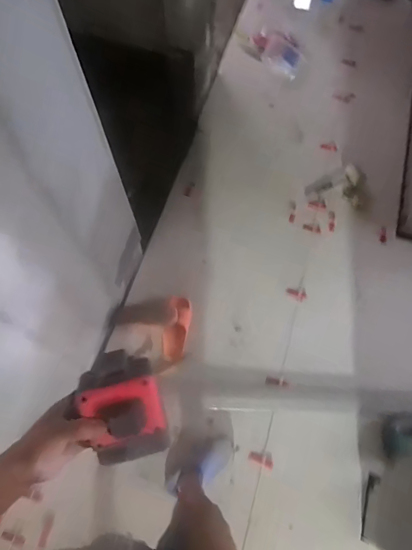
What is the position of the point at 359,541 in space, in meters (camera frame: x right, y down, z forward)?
(0.505, 0.873, 1.200)

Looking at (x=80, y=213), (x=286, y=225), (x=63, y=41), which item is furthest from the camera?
(x=286, y=225)

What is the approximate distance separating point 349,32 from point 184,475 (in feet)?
7.823

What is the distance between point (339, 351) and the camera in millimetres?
1414

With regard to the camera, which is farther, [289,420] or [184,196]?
[184,196]

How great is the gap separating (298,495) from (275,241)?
3.176 feet

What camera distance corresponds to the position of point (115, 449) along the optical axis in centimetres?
48.9

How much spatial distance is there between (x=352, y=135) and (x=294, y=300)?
92.1 cm

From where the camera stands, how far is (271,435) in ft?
4.430

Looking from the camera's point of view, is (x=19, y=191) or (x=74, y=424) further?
(x=19, y=191)

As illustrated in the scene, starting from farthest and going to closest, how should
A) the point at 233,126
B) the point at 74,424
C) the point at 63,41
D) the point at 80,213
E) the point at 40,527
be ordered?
the point at 233,126 > the point at 40,527 > the point at 80,213 > the point at 63,41 > the point at 74,424

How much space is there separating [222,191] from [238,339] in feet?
2.158

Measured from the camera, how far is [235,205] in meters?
1.636

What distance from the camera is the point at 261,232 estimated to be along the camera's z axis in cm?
161.7

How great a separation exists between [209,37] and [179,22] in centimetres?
20.3

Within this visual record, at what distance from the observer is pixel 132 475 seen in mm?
1317

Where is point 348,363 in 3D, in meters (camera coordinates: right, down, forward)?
(0.536, 0.334, 1.392)

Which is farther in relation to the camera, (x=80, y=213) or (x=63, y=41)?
(x=80, y=213)

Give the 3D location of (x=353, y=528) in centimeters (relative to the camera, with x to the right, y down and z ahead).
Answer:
(49.0, 84.4, 121.8)

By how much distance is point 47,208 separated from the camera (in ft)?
2.893

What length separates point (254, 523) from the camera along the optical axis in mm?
1243

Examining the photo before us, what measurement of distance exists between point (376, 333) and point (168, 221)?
107.6 centimetres

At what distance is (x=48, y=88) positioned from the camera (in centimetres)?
76.9
